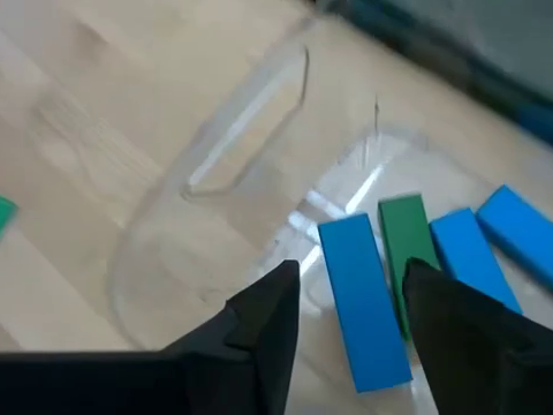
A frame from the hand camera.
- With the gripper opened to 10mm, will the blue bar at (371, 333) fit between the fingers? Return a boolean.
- false
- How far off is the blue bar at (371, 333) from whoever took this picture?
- approximately 190mm
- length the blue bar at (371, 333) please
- approximately 87mm
